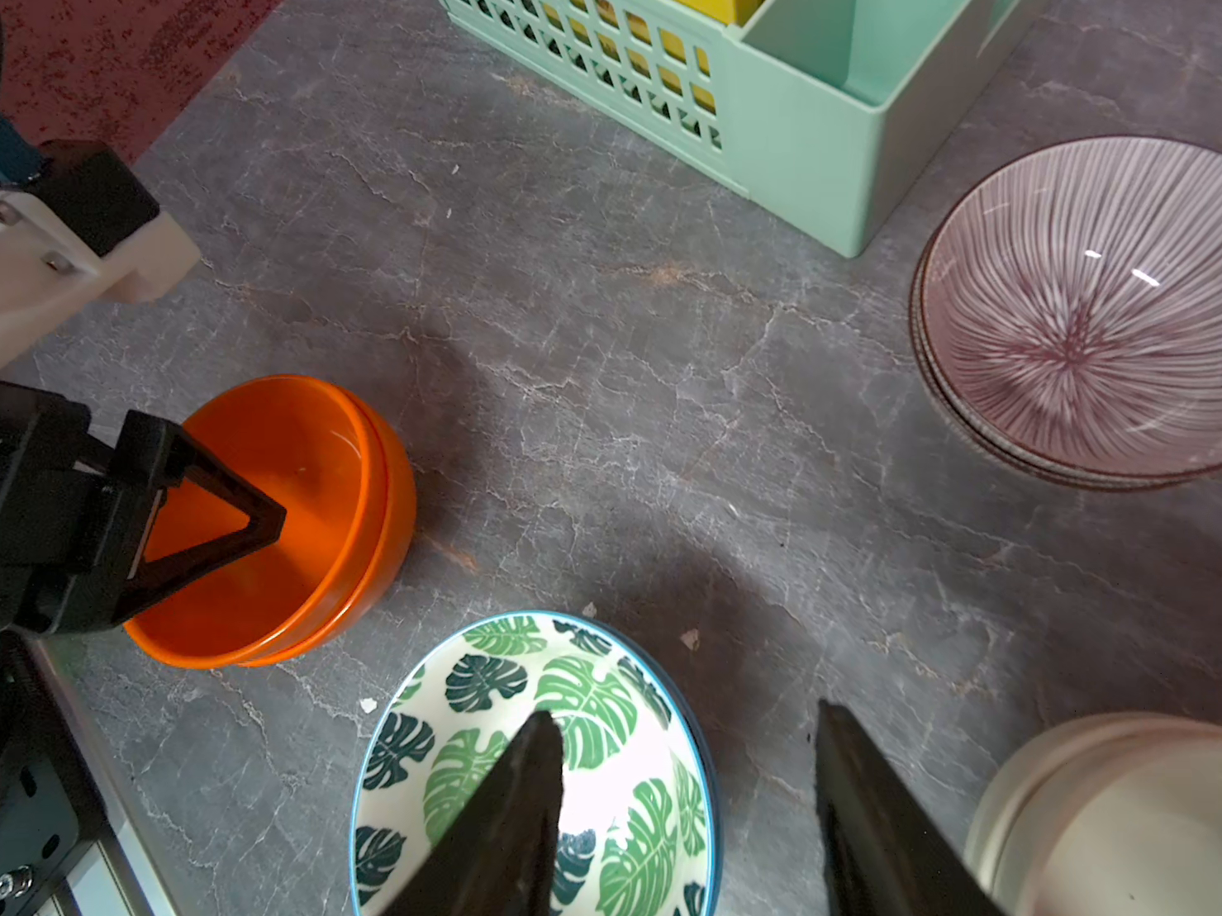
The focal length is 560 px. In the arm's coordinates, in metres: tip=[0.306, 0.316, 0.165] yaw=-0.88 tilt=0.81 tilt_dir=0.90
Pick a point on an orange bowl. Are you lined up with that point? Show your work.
Orange bowl: at (289, 430)
Spot straight below the gripper: (755, 675)
Offset right in the image ≈ -0.205 m
Offset up in the image ≈ 0.096 m
Image right, in the arm's axes = (cos(yaw), sin(yaw)) = (cos(-0.88), sin(-0.88)) = (0.637, -0.771)
Image up, in the arm's axes = (-sin(yaw), cos(yaw)) = (0.771, 0.637)
Move = offset right · image right + offset up · image up = -0.205 · (0.637, -0.771) + 0.096 · (0.771, 0.637) = (-0.057, 0.219) m
New position = tip + move = (0.306, 0.316) + (-0.057, 0.219) = (0.249, 0.535) m
Distance to move = √((-0.057)² + 0.219²) = 0.226 m
Lined up (within 0.02 m)? 0.226 ≥ 0.02, so no
